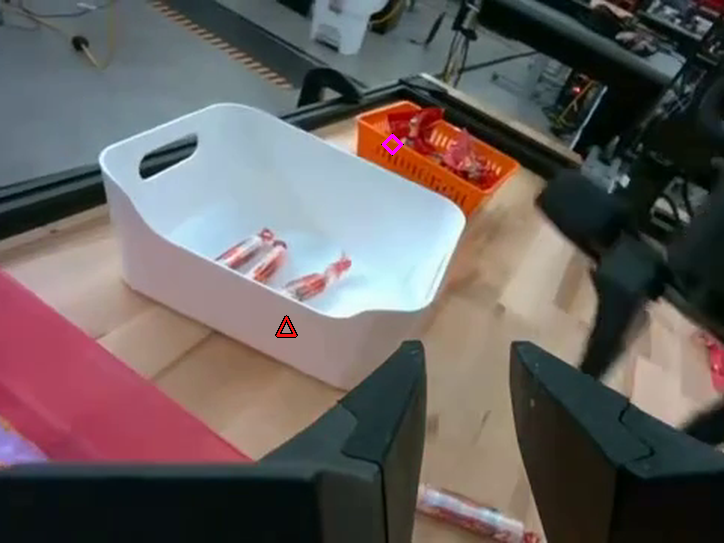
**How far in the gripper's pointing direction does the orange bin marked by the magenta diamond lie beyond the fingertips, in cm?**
38.4 cm

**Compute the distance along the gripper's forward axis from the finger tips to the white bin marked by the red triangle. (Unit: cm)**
15.0 cm

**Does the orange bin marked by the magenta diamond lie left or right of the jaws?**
left

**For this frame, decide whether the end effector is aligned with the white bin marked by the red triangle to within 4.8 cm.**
no

